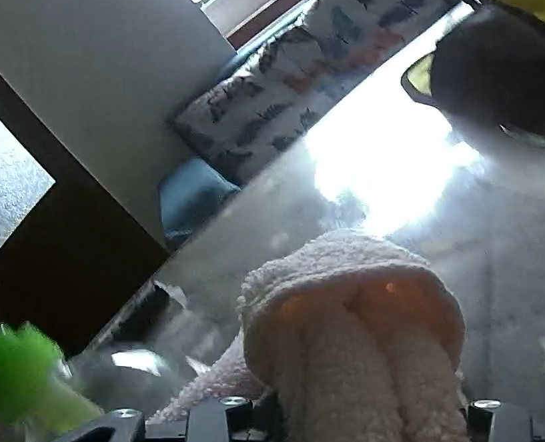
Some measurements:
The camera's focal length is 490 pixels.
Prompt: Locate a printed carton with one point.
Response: not in this picture

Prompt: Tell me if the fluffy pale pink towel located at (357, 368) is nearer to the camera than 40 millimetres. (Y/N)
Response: N

